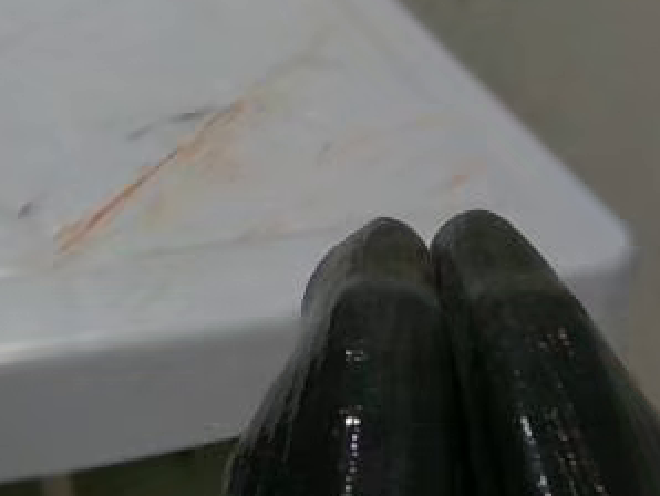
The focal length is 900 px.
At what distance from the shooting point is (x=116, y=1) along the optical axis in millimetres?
406

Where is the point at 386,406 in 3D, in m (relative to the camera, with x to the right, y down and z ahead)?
(0.004, 0.011, 0.065)

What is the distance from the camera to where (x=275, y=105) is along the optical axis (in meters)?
0.34

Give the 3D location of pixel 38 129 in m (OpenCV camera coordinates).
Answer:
(-0.100, -0.041, 0.307)

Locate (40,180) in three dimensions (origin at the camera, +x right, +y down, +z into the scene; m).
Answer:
(-0.091, -0.022, 0.284)

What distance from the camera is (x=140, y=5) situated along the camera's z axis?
40.4cm

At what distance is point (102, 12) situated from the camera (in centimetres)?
39.2

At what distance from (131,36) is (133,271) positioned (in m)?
0.16

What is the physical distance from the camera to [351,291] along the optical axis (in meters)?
0.08

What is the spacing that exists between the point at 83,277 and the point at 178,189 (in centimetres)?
5.2

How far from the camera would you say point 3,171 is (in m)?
0.29

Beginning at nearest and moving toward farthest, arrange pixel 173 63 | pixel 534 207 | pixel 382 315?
pixel 382 315 → pixel 534 207 → pixel 173 63

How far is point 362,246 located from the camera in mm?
89

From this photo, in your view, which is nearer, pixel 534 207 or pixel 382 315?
pixel 382 315

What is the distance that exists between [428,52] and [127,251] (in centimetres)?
18.5

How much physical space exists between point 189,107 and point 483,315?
272 mm

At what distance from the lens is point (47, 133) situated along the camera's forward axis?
305mm

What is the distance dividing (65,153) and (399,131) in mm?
117

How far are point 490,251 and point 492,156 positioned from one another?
0.769 ft

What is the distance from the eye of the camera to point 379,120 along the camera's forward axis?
33.3cm

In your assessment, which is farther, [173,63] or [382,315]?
[173,63]

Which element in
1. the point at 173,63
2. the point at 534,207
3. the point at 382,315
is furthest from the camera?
the point at 173,63
